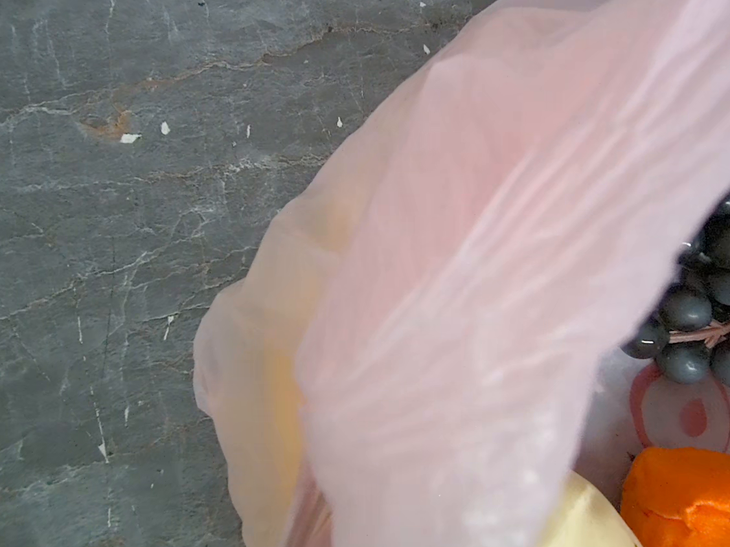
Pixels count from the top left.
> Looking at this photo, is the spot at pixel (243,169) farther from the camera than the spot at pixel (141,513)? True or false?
true
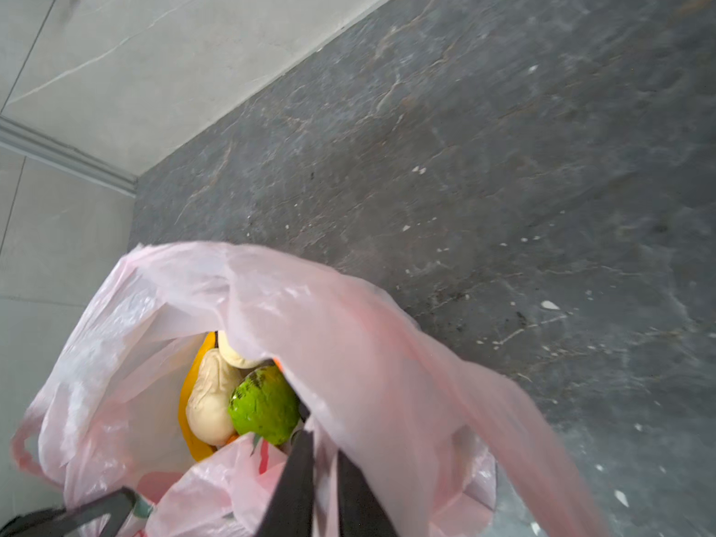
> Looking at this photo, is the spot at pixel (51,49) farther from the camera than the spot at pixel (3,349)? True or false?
false
